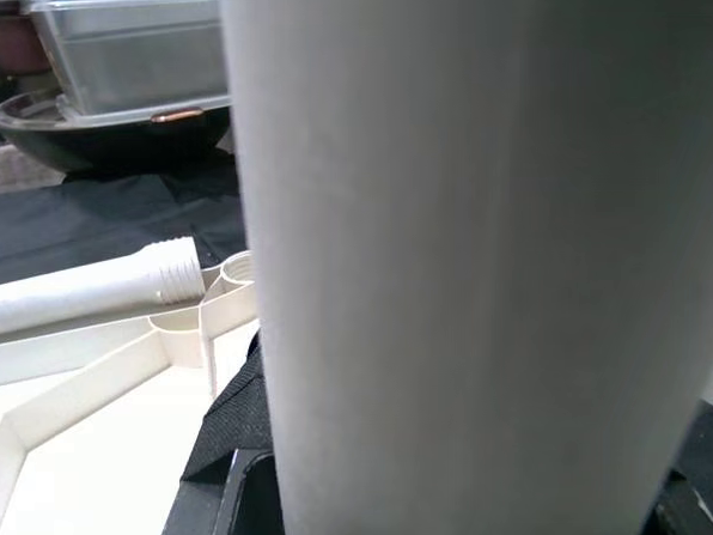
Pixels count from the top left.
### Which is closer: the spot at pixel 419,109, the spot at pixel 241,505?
the spot at pixel 419,109

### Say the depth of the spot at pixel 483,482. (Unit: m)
0.057 metres

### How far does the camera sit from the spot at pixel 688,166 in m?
0.041 metres

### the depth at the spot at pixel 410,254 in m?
0.046 metres

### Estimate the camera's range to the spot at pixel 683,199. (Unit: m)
0.042 metres

